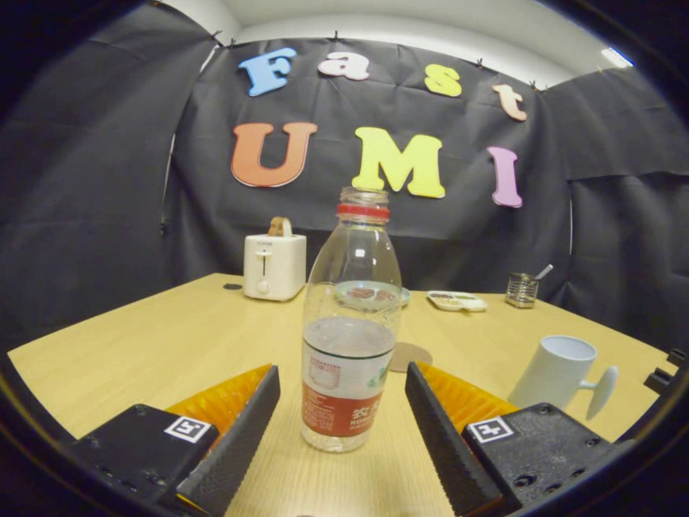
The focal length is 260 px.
(1) In the real world, how wide is the bottle?
Solution: For the bottle, the width is 2.3 in.
(2) How far away does the bottle sit from the point where this was shot?
Solution: The distance from the camera to the bottle comes out to 5.6 in.
